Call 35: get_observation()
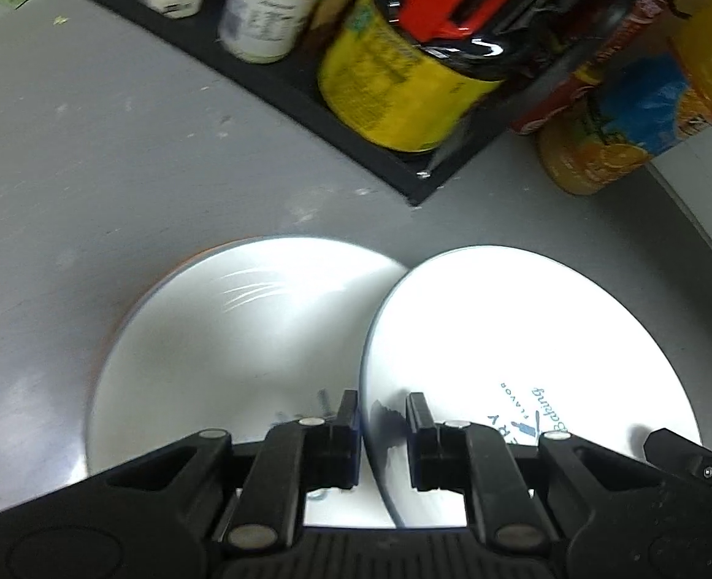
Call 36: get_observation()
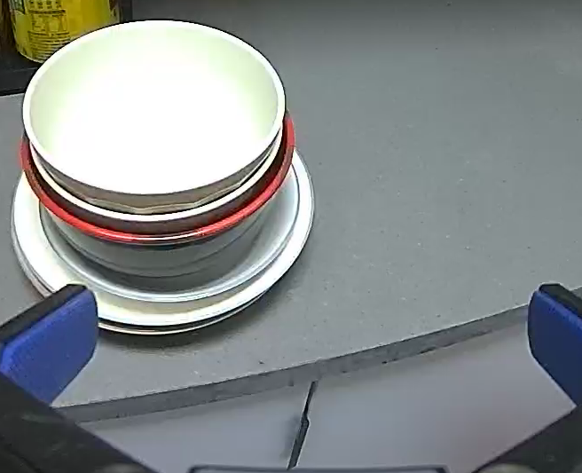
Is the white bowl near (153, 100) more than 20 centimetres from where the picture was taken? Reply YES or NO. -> YES
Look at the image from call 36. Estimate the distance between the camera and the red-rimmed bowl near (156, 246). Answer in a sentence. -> Looking through the camera, the red-rimmed bowl near (156, 246) is about 34.9 centimetres away.
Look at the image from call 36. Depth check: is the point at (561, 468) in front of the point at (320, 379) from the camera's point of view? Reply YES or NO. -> YES
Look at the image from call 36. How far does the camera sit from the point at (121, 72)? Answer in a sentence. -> The camera sees the point at (121, 72) at a depth of 39.7 centimetres.
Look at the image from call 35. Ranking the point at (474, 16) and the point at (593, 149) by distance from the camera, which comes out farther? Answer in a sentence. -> Of the point at (474, 16) and the point at (593, 149), the more distant from the viewpoint is the point at (593, 149).
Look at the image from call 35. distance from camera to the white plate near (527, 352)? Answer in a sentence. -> The white plate near (527, 352) has a depth from the camera of 18.5 centimetres.
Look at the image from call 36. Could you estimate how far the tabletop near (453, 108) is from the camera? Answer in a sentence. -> As far as I can tell, the tabletop near (453, 108) is 57.1 centimetres from the camera.
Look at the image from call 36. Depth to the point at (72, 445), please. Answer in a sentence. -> Looking through the camera, the point at (72, 445) is about 7.1 centimetres away.
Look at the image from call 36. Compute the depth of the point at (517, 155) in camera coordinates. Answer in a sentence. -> The z-distance from the camera to the point at (517, 155) is 53.8 centimetres.
